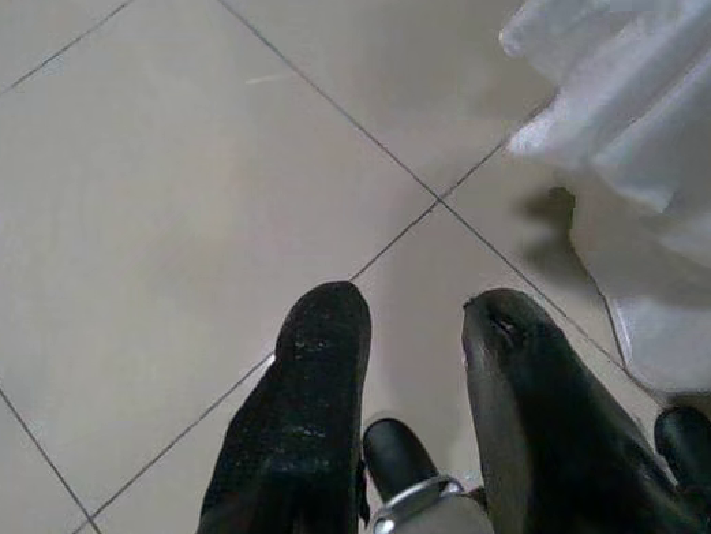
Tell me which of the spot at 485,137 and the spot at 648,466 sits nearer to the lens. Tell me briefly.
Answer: The spot at 648,466.
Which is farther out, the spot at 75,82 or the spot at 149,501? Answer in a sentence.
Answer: The farther one is the spot at 75,82.
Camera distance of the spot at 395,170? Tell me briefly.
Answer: Depth: 28.9 inches.
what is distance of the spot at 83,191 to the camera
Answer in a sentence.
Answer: It's about 29.7 inches away.
